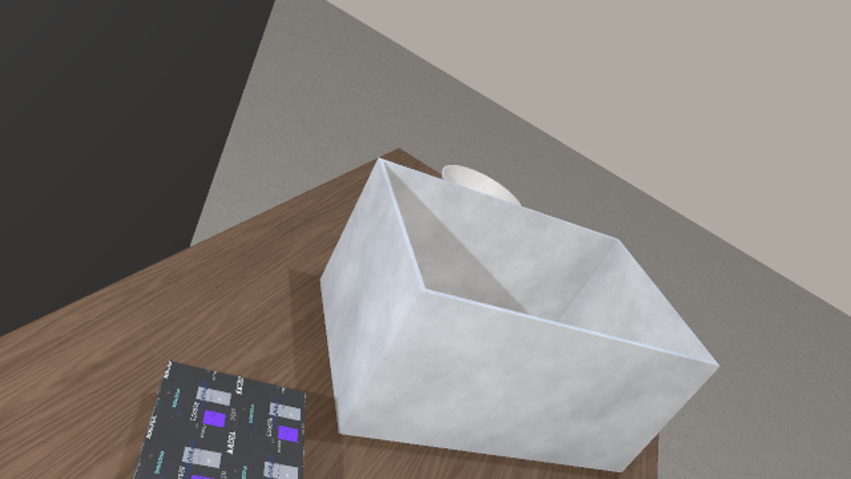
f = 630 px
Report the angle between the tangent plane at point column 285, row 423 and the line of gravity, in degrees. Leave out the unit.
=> 90
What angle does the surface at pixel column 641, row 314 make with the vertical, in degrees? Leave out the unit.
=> 0
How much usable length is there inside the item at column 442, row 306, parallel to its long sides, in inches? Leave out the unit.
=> 11.4
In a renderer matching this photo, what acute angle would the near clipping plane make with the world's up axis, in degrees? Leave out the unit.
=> 26
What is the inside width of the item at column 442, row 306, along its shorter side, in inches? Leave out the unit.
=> 7.4
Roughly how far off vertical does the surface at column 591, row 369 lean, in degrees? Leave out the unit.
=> 0
